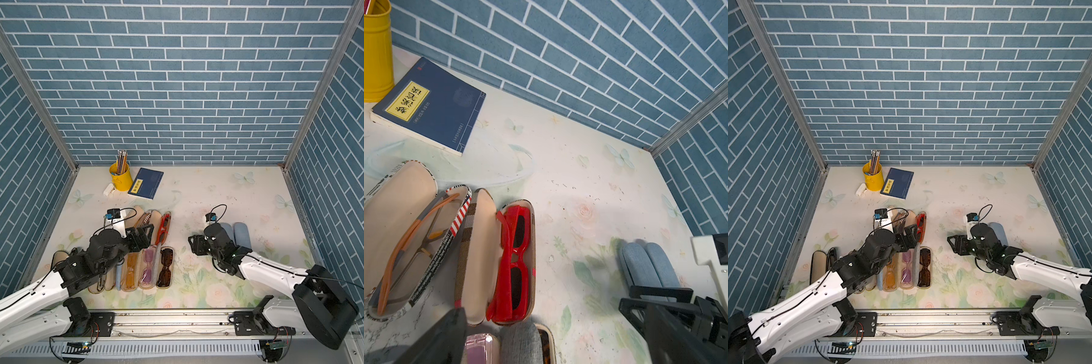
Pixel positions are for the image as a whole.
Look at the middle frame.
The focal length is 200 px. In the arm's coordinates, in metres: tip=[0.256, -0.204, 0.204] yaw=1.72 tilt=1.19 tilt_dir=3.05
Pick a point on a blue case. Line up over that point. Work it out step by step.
Blue case: at (653, 265)
Going straight down, the gripper lands at: (462, 341)
Gap right in the picture ≈ 0.339 m
Gap up in the picture ≈ 0.132 m
Picture right, in the arm's axes = (cos(yaw), sin(yaw)) = (cos(1.72), sin(1.72)) = (-0.149, 0.989)
Picture up, in the arm's axes = (-sin(yaw), cos(yaw)) = (-0.989, -0.149)
Move = gap right * picture right + gap up * picture up = 0.339 * (-0.149, 0.989) + 0.132 * (-0.989, -0.149) = (-0.181, 0.316) m
New position = tip + move = (0.256, -0.204) + (-0.181, 0.316) = (0.075, 0.112) m
Distance to move = sqrt((-0.181)^2 + 0.316^2) = 0.364 m
Already lined up (within 0.02 m)? 0.364 >= 0.02, so no
